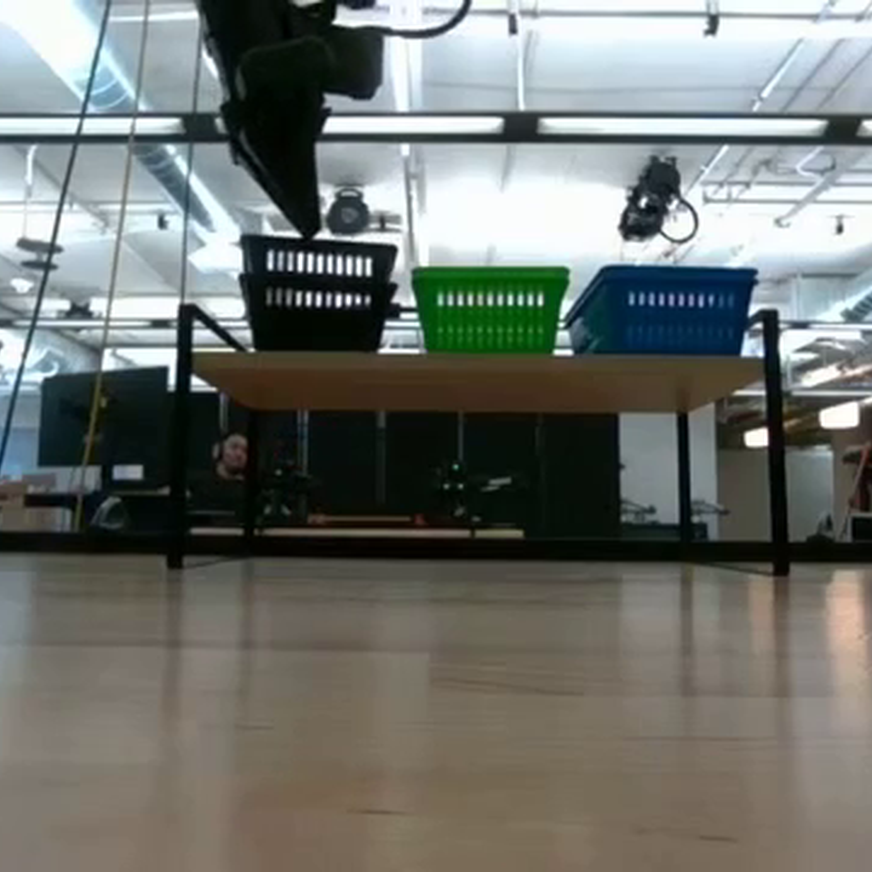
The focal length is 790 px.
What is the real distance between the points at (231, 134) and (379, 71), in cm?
12.6
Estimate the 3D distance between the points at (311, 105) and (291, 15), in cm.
6.5
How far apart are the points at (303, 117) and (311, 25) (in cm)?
7.1
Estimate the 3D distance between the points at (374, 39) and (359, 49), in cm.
1.2
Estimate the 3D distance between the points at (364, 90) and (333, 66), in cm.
11.6
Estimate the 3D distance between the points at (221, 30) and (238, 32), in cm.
1.2
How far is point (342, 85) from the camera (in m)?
0.559
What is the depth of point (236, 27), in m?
0.504
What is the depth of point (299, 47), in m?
0.451
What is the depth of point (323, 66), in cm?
45.6
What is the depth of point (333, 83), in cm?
47.3
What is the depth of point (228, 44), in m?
0.508
